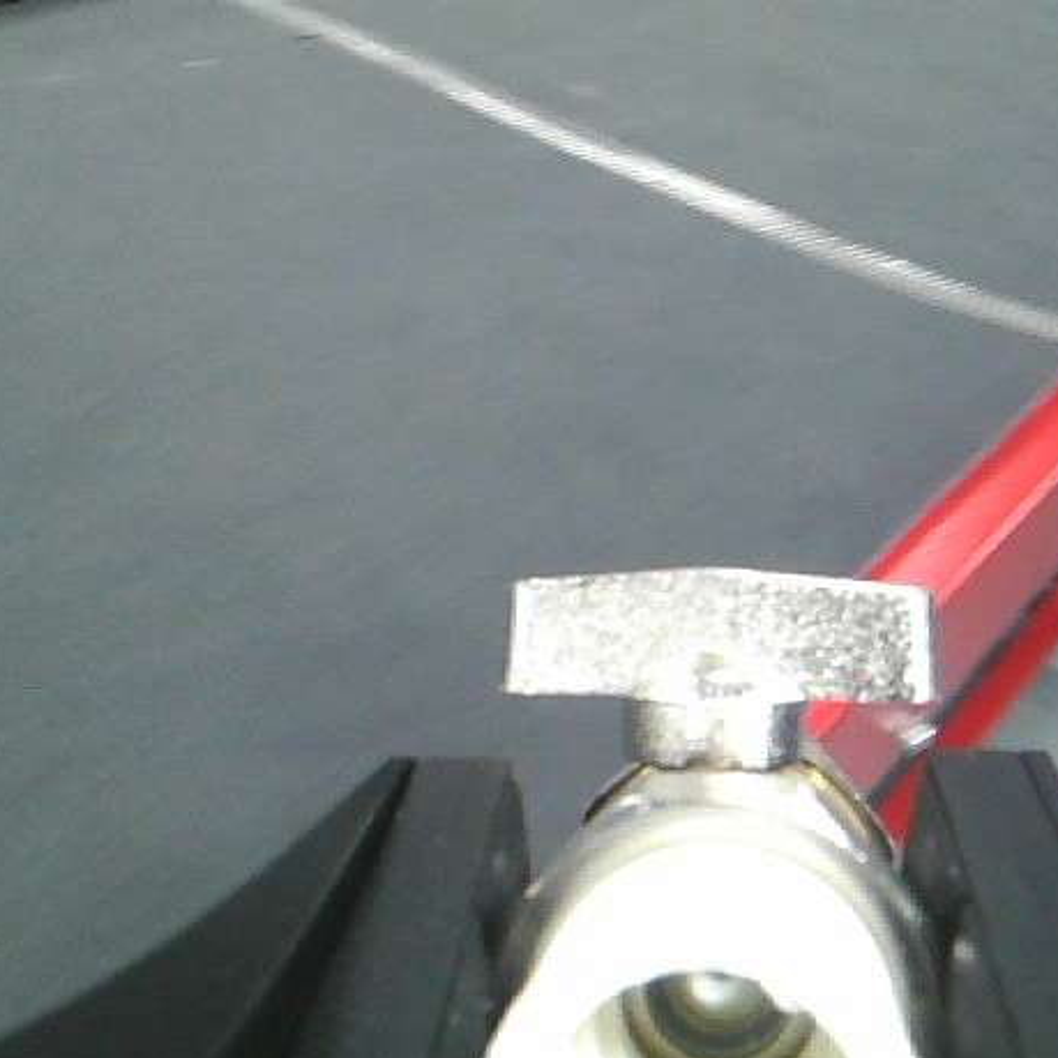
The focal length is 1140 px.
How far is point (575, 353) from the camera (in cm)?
60.1
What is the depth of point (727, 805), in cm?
10.3
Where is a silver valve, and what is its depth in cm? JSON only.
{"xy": [720, 925], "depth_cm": 9.2}
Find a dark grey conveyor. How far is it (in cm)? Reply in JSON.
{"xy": [335, 346], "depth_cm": 60.5}
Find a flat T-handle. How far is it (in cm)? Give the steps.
Pixel: (720, 639)
Opposite edges: (510, 667), (934, 667)
Size in pixels = 934 - 510 = 424 px
Real size ≈ 4.5 cm
Distance from the camera = focal length * real size / size in pixels = 1140 * 4.5 / 424 = 12.1 cm
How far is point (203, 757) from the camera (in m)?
0.393
